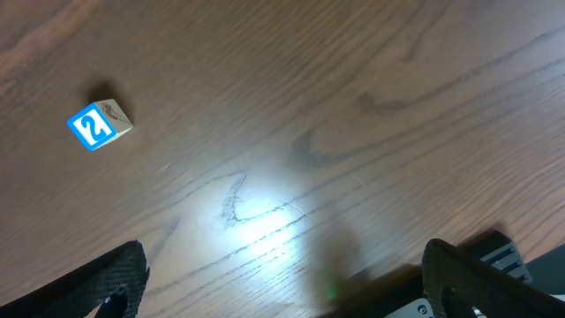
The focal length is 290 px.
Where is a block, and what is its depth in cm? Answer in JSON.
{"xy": [101, 123], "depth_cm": 22.5}
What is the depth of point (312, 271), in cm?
31.0
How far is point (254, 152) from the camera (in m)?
0.27
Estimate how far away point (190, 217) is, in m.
0.29
